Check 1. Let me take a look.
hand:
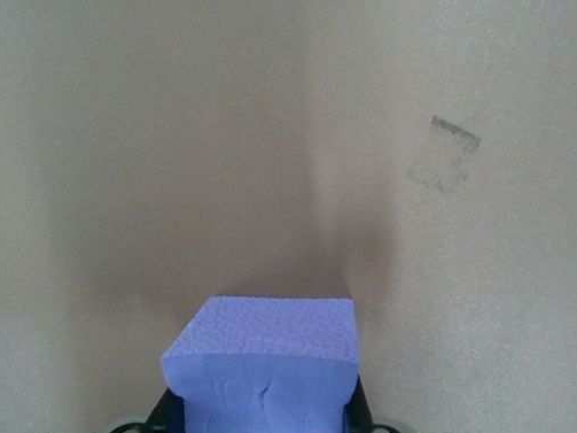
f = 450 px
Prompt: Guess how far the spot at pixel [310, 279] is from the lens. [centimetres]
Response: I'd estimate 18.3 cm.

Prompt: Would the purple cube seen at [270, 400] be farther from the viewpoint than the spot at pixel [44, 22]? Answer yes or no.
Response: no

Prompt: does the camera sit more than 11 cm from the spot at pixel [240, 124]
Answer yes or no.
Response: yes

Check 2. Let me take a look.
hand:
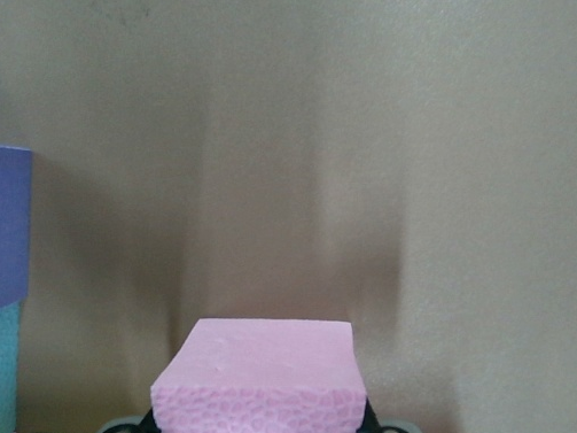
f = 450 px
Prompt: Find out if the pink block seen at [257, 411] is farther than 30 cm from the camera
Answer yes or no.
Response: no

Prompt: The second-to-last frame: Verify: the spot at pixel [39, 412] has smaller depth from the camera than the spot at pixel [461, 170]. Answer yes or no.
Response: no

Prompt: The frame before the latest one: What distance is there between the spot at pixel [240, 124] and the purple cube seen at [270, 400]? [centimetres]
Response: I'd say 10.6 cm.

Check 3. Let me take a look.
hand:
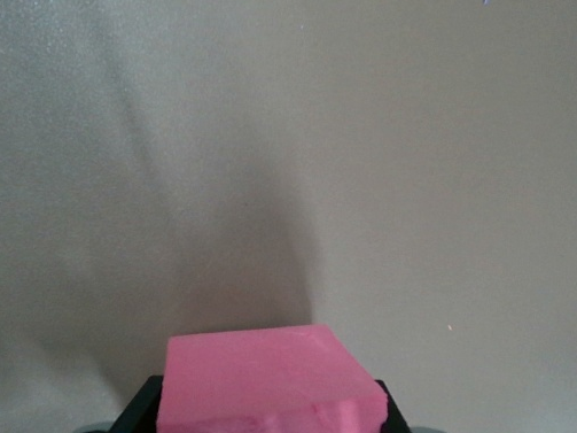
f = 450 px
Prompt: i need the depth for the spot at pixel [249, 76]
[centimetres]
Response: Estimated at 16.3 cm.

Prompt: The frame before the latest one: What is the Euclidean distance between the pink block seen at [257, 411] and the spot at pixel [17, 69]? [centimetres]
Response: That's roughly 15.4 cm.

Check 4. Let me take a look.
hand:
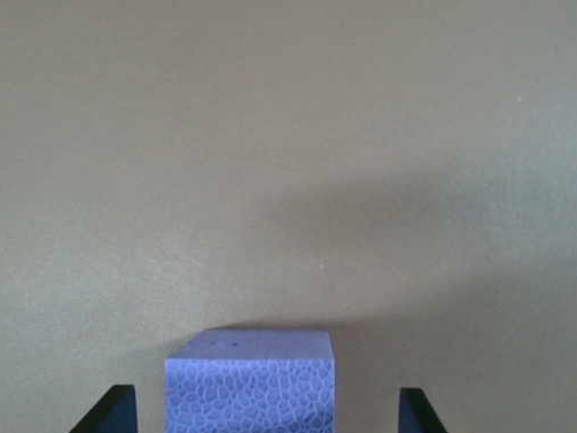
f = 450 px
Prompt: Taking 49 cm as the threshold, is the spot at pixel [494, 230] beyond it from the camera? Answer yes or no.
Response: no

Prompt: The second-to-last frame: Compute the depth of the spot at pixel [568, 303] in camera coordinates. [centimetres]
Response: I'd estimate 23.1 cm.

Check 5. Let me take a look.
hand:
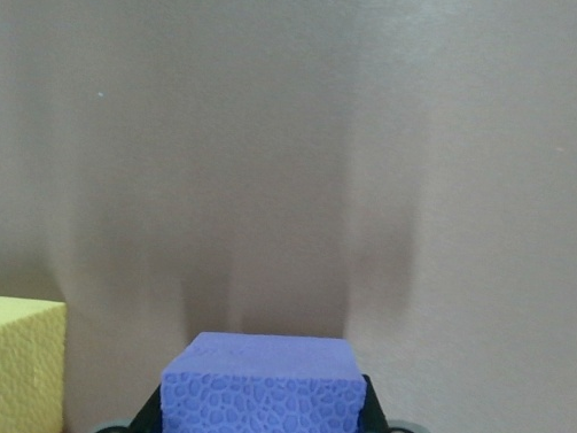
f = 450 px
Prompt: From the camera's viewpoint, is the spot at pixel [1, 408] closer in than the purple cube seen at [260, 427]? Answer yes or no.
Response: no

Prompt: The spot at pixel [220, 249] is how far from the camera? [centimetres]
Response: The camera is 19.2 cm from the spot at pixel [220, 249].

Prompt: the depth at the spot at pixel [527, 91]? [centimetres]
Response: The spot at pixel [527, 91] sits about 18.3 cm away.

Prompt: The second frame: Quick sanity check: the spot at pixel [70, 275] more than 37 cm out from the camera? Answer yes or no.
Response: no

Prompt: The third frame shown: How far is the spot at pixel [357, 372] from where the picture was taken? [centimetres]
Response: 12.7 cm or so.

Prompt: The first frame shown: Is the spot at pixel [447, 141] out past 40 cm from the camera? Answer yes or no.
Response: no

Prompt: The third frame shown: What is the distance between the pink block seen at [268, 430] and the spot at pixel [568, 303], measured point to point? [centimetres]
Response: They're about 19.9 cm apart.

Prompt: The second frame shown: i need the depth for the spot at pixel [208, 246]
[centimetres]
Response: Estimated at 17.3 cm.

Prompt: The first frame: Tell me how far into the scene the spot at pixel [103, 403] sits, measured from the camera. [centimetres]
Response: About 20.5 cm.

